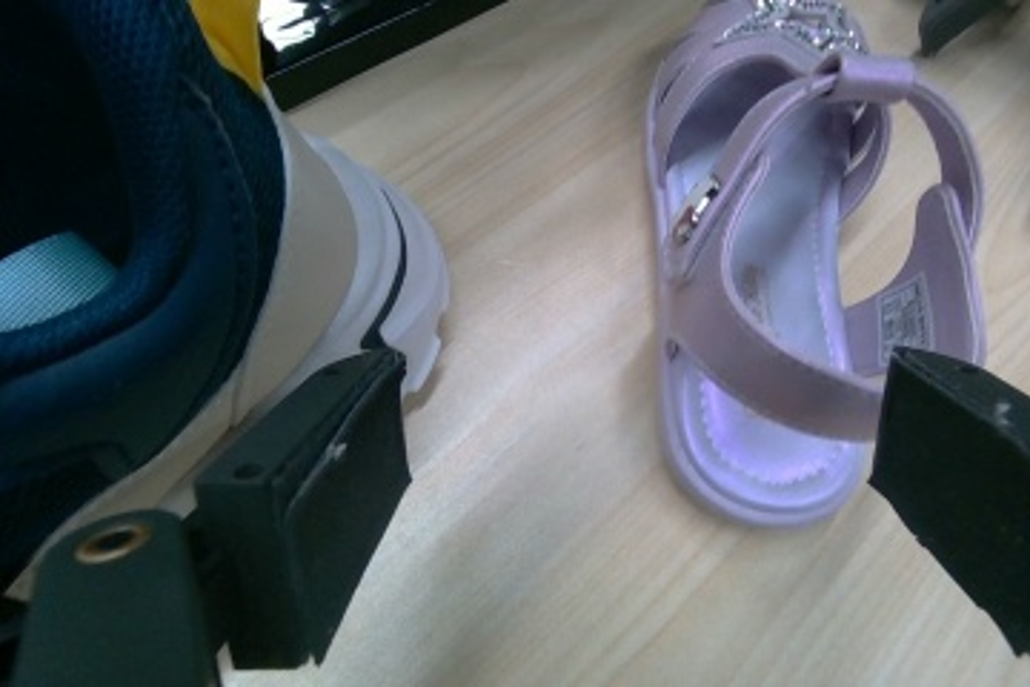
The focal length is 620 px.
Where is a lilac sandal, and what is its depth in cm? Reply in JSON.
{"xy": [776, 93], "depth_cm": 13.2}
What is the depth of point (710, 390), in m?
0.162
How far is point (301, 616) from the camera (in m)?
0.065
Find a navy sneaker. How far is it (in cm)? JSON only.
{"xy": [204, 259], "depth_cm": 8.6}
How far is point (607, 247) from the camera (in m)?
0.191
